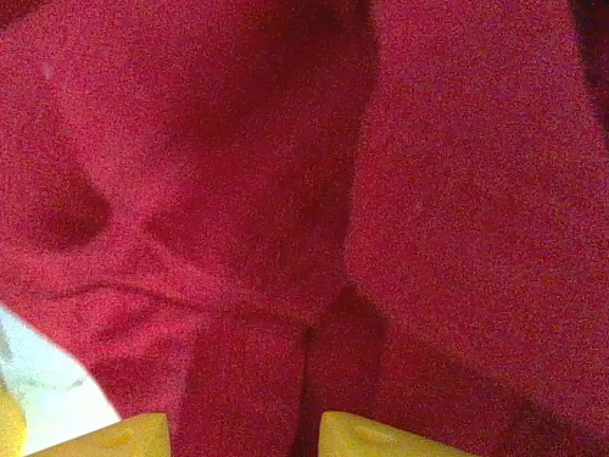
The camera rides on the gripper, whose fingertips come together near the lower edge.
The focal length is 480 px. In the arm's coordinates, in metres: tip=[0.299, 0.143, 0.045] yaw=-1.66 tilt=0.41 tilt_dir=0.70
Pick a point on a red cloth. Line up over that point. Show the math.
Red cloth: at (241, 366)
Where the gripper would land: (276, 378)
Offset right in the image ~ -0.008 m
Offset up in the image ~ 0.002 m
Image right, in the arm's axes = (cos(yaw), sin(yaw)) = (cos(-1.66), sin(-1.66)) = (-0.089, -0.996)
Image up, in the arm's axes = (-sin(yaw), cos(yaw)) = (0.996, -0.089)
Move = offset right * image right + offset up * image up = -0.008 * (-0.089, -0.996) + 0.002 * (0.996, -0.089) = (0.003, 0.008) m
Target = tip + move = (0.299, 0.143) + (0.003, 0.008) = (0.302, 0.151) m
Distance to move = sqrt(0.003**2 + 0.008**2) = 0.009 m
Lined up before the move (within 0.02 m)? 0.009 < 0.02, so yes
